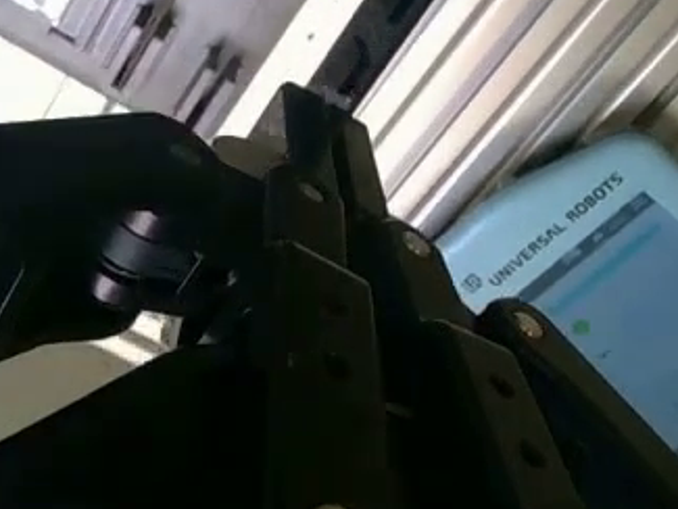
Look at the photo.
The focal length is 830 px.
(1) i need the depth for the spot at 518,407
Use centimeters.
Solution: 9.0 cm.
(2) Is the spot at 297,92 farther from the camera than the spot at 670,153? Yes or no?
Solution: No.
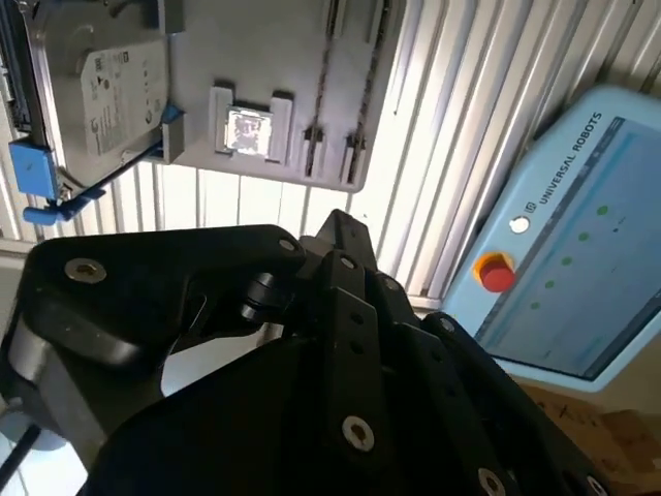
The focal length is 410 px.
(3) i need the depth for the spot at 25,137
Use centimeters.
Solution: 20.2 cm.
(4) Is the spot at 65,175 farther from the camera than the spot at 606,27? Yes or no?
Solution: No.
